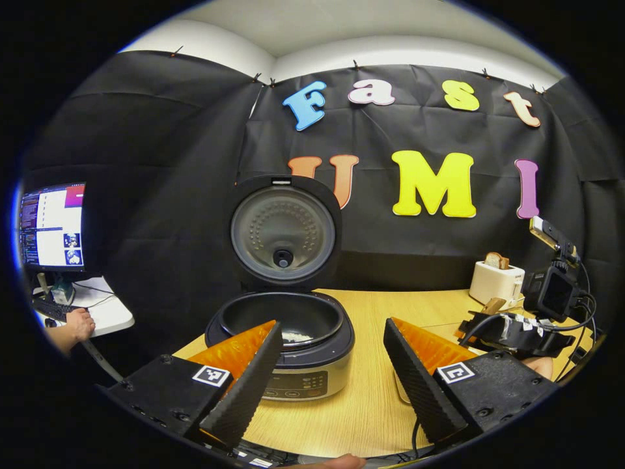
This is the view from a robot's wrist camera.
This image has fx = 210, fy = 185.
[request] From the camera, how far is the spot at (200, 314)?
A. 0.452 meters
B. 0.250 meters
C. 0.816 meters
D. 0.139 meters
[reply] C
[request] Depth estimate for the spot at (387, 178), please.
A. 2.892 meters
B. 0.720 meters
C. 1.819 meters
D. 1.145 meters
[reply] B
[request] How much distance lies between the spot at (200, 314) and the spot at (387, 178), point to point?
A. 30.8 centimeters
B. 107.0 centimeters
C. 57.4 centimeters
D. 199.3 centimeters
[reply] B
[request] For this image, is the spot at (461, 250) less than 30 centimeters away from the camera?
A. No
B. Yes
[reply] A
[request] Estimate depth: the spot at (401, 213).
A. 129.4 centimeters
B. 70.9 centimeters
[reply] B
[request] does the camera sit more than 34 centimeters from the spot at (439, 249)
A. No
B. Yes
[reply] B
